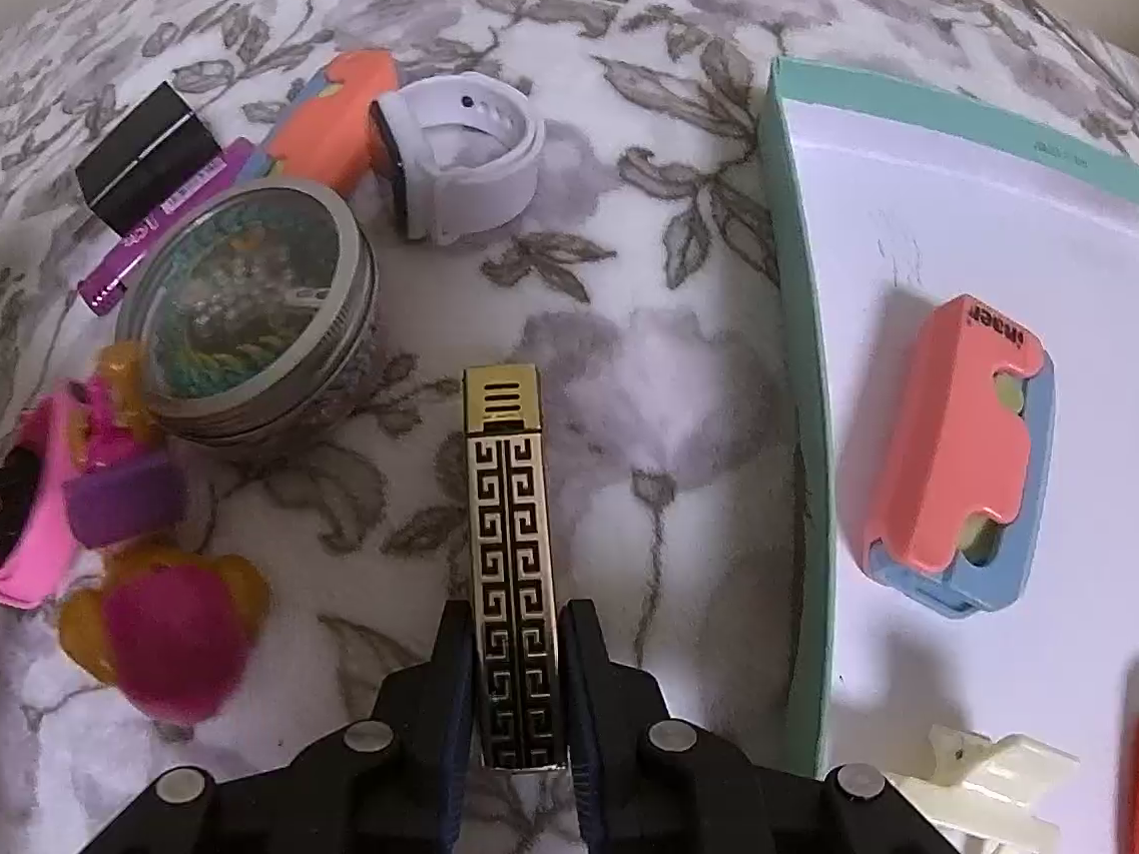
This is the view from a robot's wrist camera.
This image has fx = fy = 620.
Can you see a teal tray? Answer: yes
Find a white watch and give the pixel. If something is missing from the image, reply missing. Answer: x=463, y=154
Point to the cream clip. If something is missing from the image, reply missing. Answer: x=994, y=785
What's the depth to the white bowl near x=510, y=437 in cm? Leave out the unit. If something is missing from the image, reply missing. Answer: missing
